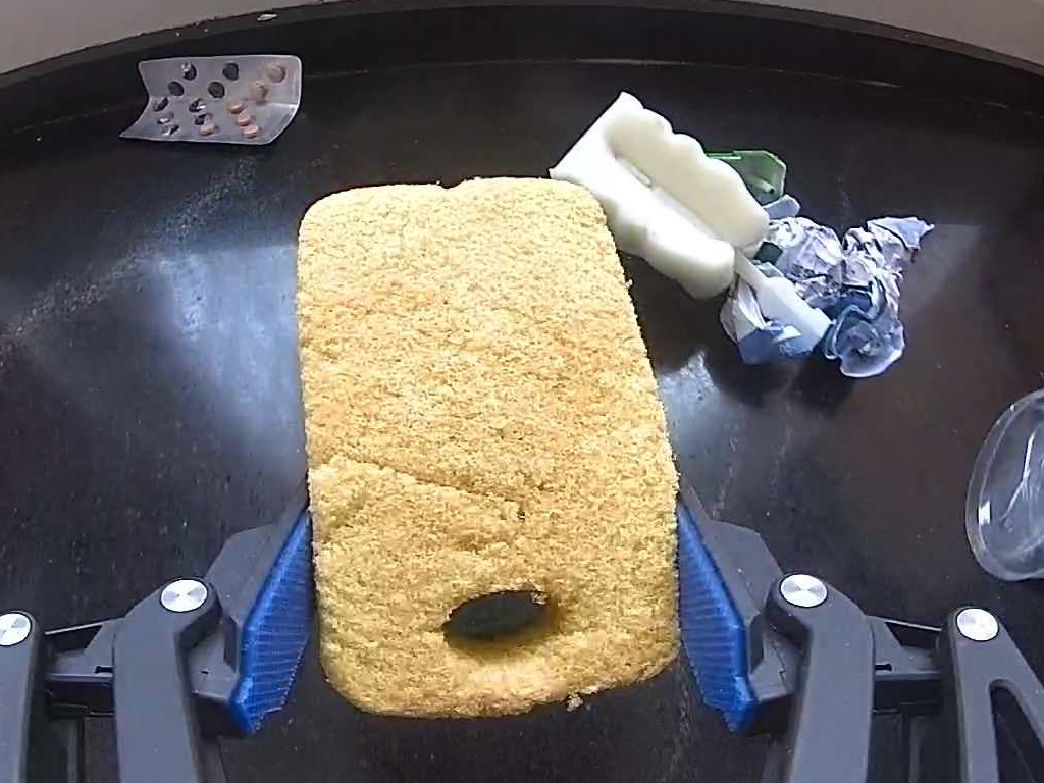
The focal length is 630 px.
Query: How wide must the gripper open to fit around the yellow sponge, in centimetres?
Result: About 6 cm across.
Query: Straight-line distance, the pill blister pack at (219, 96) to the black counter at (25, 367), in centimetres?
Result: The distance is about 19 cm.
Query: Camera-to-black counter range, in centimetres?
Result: The black counter sits about 23 cm away.
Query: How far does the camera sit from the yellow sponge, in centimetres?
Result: The camera is 10 cm from the yellow sponge.
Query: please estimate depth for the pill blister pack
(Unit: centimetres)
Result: The depth is 33 cm.
